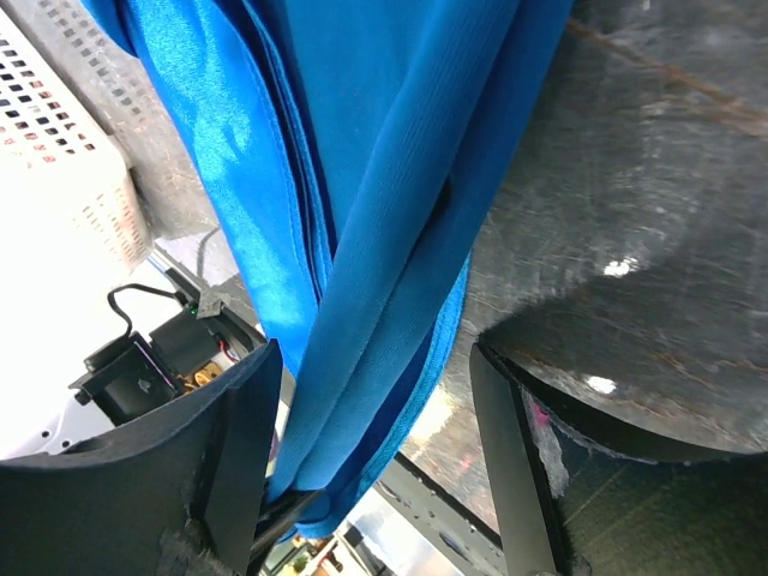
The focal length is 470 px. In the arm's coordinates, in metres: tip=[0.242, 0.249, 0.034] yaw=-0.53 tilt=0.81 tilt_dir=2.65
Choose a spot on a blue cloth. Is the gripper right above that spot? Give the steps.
Blue cloth: at (327, 117)
Going straight down, the gripper lands at: (375, 354)
Gap right in the picture: about -0.038 m
Gap up in the picture: about 0.058 m
Picture right, in the arm's axes = (cos(yaw), sin(yaw)) = (cos(-0.53), sin(-0.53)) = (0.863, -0.506)
Picture up, in the arm's axes = (-sin(yaw), cos(yaw)) = (0.506, 0.863)
Move = gap right * picture right + gap up * picture up = -0.038 * (0.863, -0.506) + 0.058 * (0.506, 0.863) = (-0.003, 0.069) m
New position = tip + move = (0.242, 0.249) + (-0.003, 0.069) = (0.239, 0.318) m
Length of the move = sqrt((-0.003)^2 + 0.069^2) = 0.069 m
Lined up (within 0.02 m)? 0.069 >= 0.02, so no
